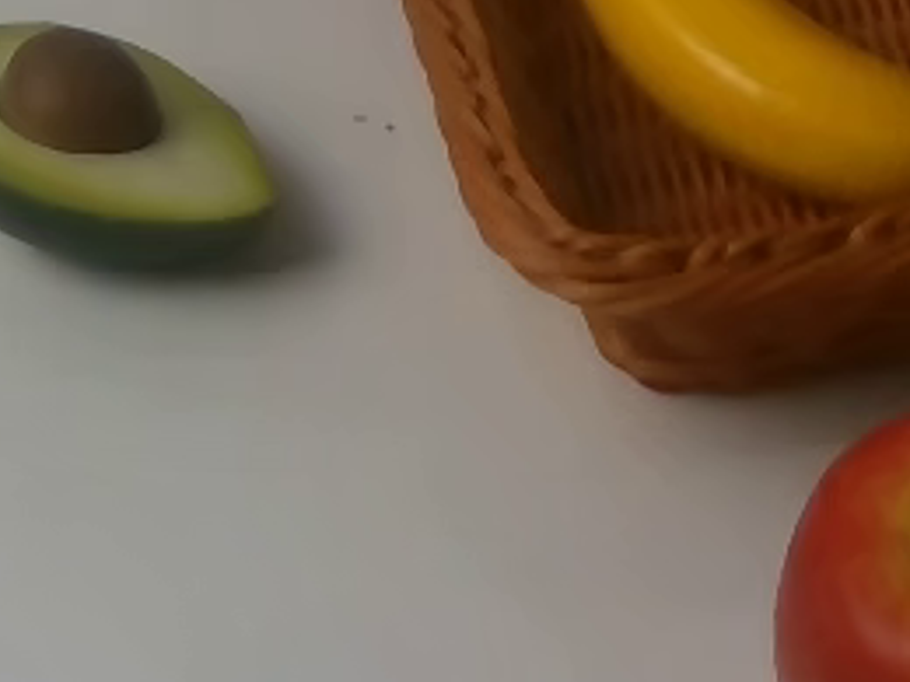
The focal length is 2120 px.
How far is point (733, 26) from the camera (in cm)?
48.8
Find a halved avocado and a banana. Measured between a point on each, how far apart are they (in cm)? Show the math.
Halved avocado: at (162, 187), depth ≈ 49.1 cm
Banana: at (848, 127), depth ≈ 47.5 cm
Offset across the image ≈ 15.6 cm
Depth offset = 49.1 − 47.5 = 1.6 cm
Straight-line distance = √(offset across the image² + depth offset²) = √(15.6² + 1.6²) = 15.7 cm
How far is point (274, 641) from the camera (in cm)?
44.6
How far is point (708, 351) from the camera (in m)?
0.463
